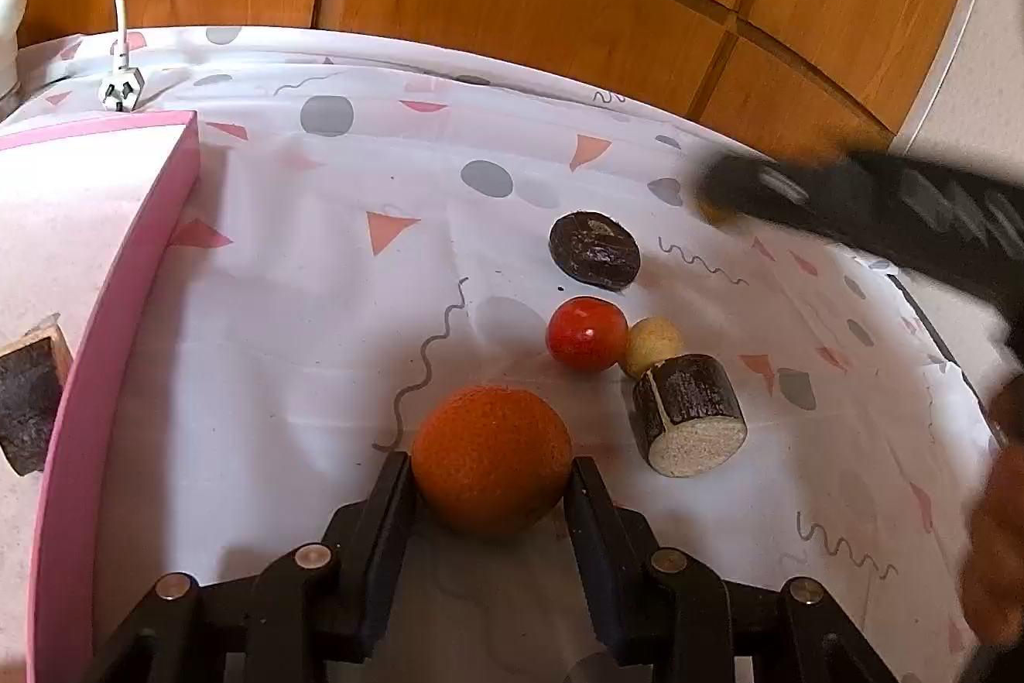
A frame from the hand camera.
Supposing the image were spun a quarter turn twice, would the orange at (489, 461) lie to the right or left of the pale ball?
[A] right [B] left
A
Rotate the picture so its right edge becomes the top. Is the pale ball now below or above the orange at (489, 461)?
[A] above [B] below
A
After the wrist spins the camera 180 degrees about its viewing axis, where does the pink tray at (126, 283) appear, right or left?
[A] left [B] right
B
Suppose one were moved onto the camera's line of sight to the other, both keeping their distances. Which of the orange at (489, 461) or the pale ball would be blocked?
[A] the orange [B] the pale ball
B
